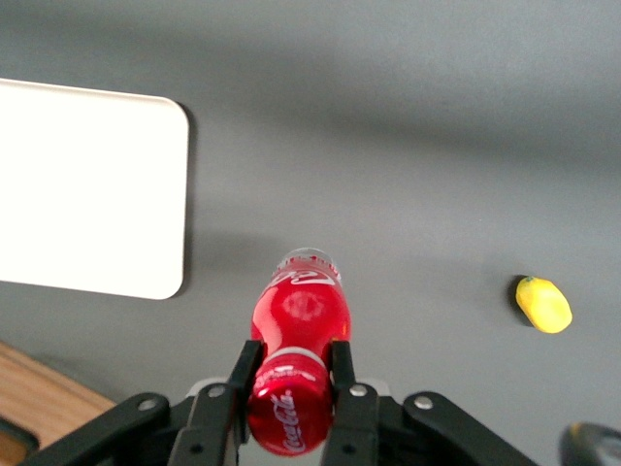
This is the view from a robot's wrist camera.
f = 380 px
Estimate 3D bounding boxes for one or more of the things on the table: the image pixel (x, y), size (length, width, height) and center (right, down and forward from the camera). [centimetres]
yellow lemon: [540, 300]; [7.0, 4.9, 4.5]; [29.8, 9.0, 48.3] cm

